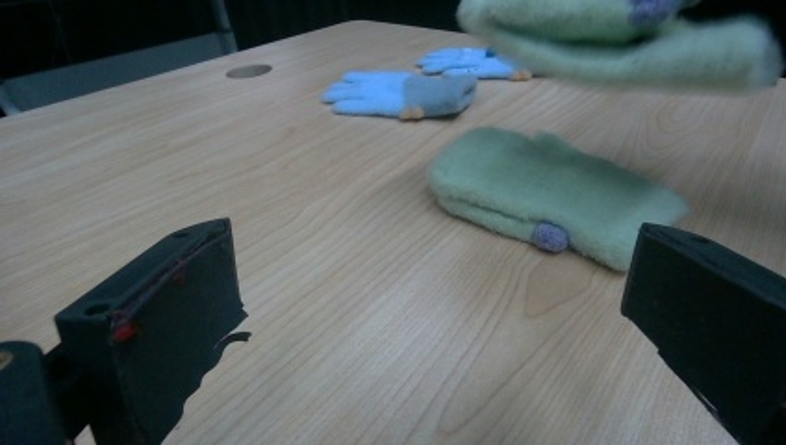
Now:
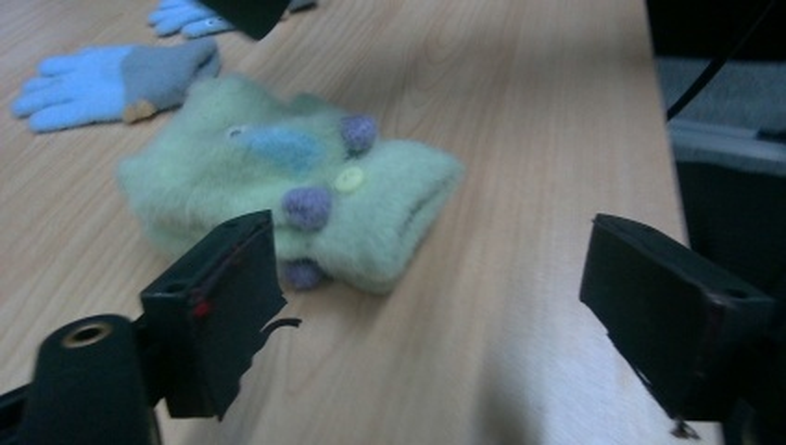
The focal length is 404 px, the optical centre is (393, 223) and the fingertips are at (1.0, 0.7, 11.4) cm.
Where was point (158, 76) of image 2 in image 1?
[433, 93]
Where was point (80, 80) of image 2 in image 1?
[372, 87]
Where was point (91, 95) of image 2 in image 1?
[379, 97]
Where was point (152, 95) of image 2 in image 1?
[426, 104]
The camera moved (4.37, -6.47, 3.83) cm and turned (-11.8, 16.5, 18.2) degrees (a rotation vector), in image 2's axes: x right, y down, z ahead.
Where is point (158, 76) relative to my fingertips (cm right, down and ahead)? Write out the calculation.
Same point in image 1: (433, 93)
Lens distortion: small
Corrected for the turn = (433, 93) rotated by (11.8, -16.5, -18.2) degrees = (252, 1)
Parallax in x = 252 − 158 = 94 px
Pixels from centre = 252 − 393 = -141 px
Depth = (focal length × move right − pixels from centre × move ahead) / parallax = (404 × 4.37 − (-141) × 3.83) / 94 = (1765.48 − (-540.03)) / 94 = 2305.51 / 94 = 24.5 cm
Right of the camera = (x − centre x) × depth / focal length = (158 − 393) × 24.5 / 404 = -14.3 cm
Down from the camera = (y − centre y) × depth / focal length = (76 − 223) × 24.5 / 404 = -8.9 cm
From the fingertips = (right, down, depth) − fingertips = (-14.3, -8.9, 24.5) − (1.0, 0.7, 11.4) = (-15.3, -9.6, 13.1) cm
If I closed now, would that point be between the fingertips? no
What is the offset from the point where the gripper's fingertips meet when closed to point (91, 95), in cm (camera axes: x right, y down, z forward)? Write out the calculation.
Same point in image 1: (379, 97)
Lens distortion: small
Corrected for the turn = (379, 97) rotated by (11.8, -16.5, -18.2) degrees = (191, 19)
Parallax in x = 191 − 91 = 100 px
Pixels from centre = 191 − 393 = -202 px
Depth = (focal length × move right − pixels from centre × move ahead) / parallax = (404 × 4.37 − (-202) × 3.83) / 100 = (1765.48 − (-773.66)) / 100 = 2539.14 / 100 = 25.4 cm
Right of the camera ≈ -19.2 cm
Down from the camera ≈ -8.1 cm
From the fingertips = (right, down, depth) − fingertips = (-19.2, -8.1, 25.4) − (1.0, 0.7, 11.4) = (-20.2, -8.8, 14.0) cm
If I closed now, would that point be between the fingertips? no
